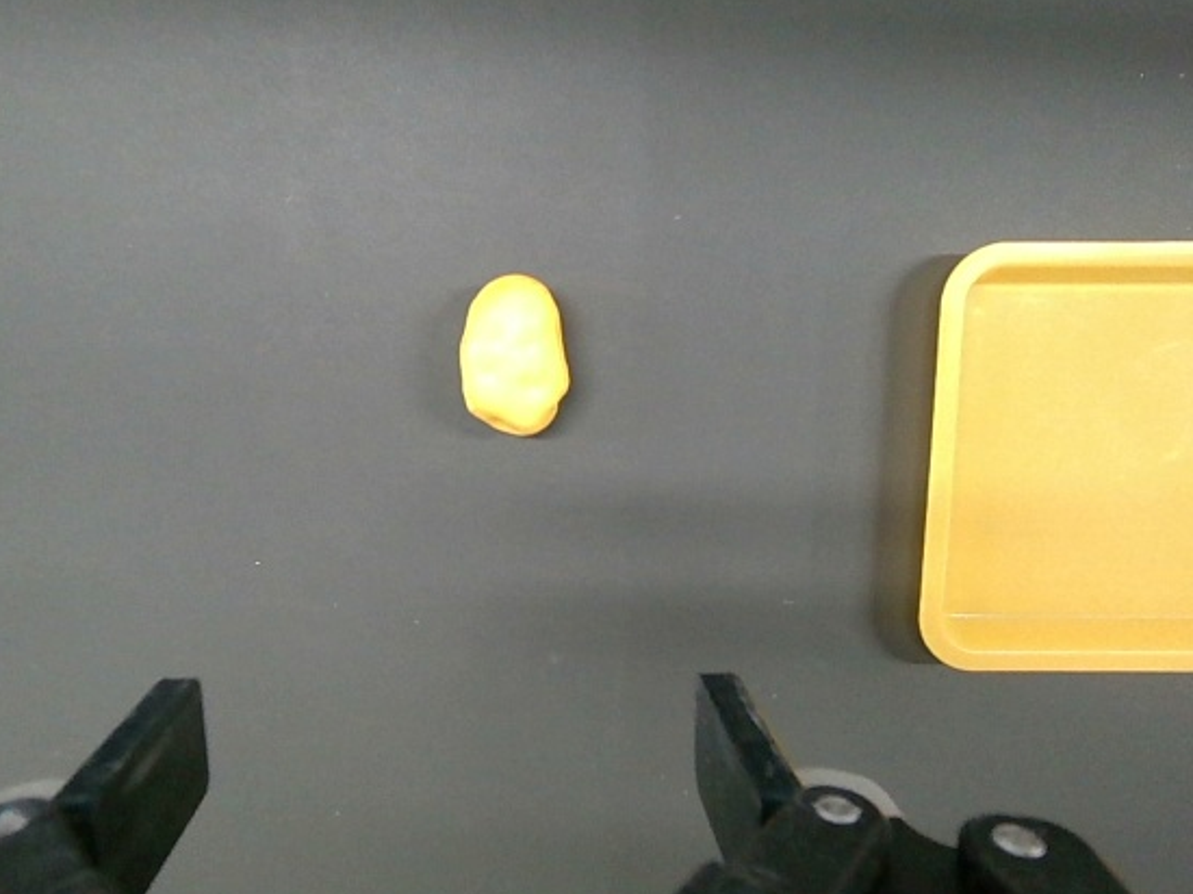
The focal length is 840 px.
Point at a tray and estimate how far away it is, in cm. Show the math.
Pixel: (1059, 474)
Opposite edges: (1056, 244), (1056, 669)
Apparent size = 669 - 244 = 425 px
Actual size ~ 26.2 cm
Depth = focal length * actual size / apparent size = 840 * 26.2 / 425 = 51.8 cm
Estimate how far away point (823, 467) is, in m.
0.530
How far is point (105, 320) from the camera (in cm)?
52.3
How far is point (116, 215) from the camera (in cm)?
51.4
